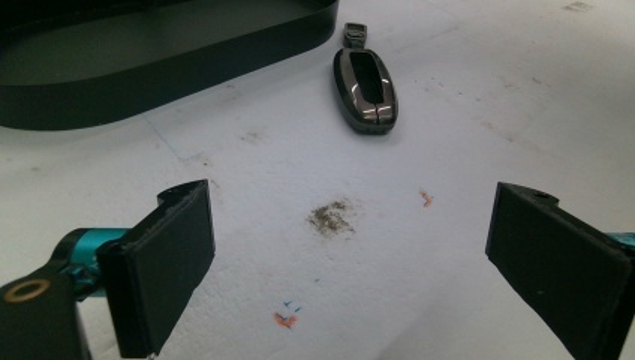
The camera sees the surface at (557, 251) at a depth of 6.9 cm.
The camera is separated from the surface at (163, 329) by 7.0 cm.
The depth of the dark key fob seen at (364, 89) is 21.8 cm.
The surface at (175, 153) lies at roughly 18.7 cm from the camera.
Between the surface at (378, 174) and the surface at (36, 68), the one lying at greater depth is the surface at (36, 68).
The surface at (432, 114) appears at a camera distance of 23.4 cm.
